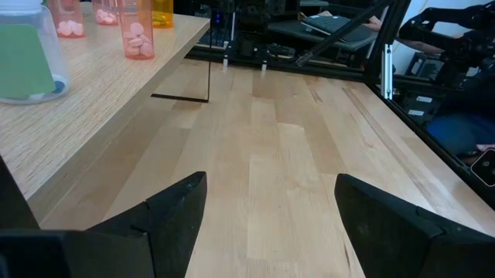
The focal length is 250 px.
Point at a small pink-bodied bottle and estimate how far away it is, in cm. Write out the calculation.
Location: (134, 12)
Edge pixels: (121, 30), (152, 28)
Apparent span = sqrt((152 - 121)^2 + (30 - 28)^2) = 31 px
Physical span: about 2.3 cm
Distance from the camera = focal length * physical span / apparent span = 250 * 2.3 / 31 = 18.5 cm
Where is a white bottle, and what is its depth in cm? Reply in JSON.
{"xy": [21, 11], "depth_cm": 10.1}
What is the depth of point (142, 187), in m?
0.286
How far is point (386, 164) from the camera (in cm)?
40.1
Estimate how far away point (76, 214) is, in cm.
24.3
